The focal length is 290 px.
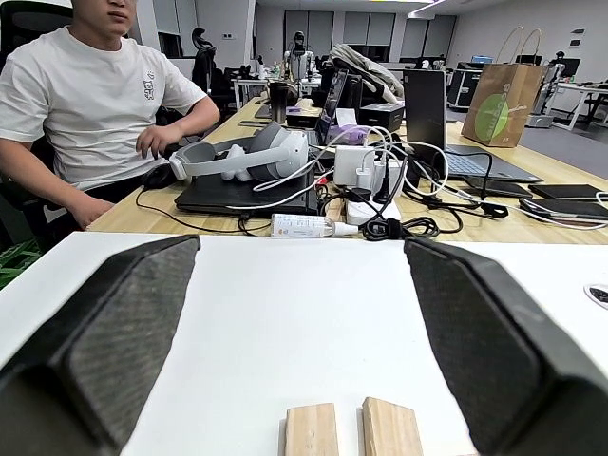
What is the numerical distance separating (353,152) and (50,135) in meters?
0.932

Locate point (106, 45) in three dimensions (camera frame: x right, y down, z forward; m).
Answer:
(-0.574, -0.559, 0.842)

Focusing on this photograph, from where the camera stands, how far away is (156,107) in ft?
3.310

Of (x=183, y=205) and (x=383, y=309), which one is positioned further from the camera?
(x=183, y=205)

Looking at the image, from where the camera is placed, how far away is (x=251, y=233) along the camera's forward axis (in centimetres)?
48.1

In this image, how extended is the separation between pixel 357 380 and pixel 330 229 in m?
0.245

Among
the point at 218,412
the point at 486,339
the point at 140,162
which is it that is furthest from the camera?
the point at 140,162

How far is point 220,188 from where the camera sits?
578 mm

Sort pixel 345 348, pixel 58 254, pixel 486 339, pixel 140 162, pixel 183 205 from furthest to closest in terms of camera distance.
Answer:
pixel 140 162
pixel 183 205
pixel 58 254
pixel 345 348
pixel 486 339

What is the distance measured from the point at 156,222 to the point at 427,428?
0.482 meters

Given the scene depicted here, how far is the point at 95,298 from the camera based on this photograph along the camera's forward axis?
5.6 cm

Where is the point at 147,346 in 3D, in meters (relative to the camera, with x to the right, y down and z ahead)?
(-0.036, 0.026, 0.068)

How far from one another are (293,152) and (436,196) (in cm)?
34.2

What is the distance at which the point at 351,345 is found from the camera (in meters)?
0.289

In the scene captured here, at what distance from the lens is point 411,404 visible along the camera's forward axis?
0.240 meters

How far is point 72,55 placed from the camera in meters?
0.803

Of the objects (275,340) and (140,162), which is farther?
(140,162)

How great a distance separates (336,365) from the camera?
0.269m

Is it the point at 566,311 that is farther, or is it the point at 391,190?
the point at 391,190

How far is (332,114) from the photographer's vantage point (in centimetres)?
93.7

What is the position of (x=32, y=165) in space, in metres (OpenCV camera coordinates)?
(-0.698, -0.179, 0.741)

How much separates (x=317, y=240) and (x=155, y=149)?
0.708 metres

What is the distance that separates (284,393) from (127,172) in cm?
103.3
